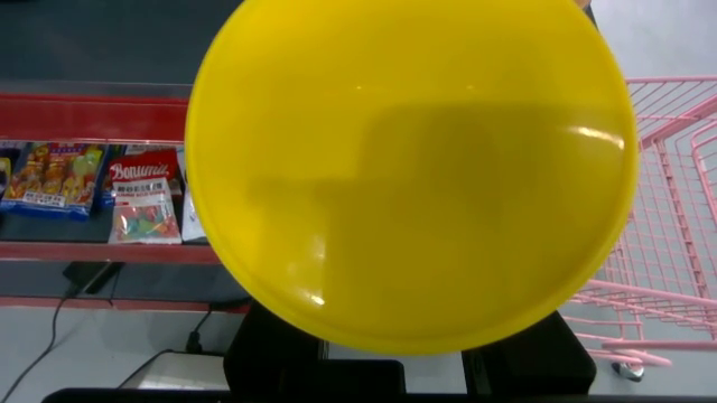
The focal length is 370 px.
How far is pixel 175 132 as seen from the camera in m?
0.282

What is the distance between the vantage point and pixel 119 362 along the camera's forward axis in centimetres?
103.0

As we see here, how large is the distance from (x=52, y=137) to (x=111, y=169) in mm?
430

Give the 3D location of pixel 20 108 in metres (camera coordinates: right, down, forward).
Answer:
(-0.250, -0.070, 0.272)

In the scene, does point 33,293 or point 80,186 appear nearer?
point 80,186

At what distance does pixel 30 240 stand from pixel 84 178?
141 millimetres

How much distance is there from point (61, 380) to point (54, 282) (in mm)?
269

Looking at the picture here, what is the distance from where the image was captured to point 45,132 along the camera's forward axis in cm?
28.6

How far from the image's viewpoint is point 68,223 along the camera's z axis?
2.180 ft

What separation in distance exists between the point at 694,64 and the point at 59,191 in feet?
7.224

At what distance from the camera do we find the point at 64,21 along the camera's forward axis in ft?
0.980

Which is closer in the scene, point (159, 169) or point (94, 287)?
point (159, 169)

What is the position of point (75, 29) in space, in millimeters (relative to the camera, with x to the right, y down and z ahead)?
(-227, -139, 295)

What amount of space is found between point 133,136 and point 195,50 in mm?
82

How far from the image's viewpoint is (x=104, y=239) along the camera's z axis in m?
0.660

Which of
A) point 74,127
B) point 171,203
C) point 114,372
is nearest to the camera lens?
point 74,127

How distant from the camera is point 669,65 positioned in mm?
1528

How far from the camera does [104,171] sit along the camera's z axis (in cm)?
68.8

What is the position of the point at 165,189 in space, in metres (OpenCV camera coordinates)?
(-0.342, -0.022, 0.653)

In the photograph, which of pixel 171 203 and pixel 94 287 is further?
pixel 94 287

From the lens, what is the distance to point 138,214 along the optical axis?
65.6 centimetres

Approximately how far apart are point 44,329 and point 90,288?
187 millimetres

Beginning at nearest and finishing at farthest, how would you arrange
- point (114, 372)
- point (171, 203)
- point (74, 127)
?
point (74, 127)
point (171, 203)
point (114, 372)
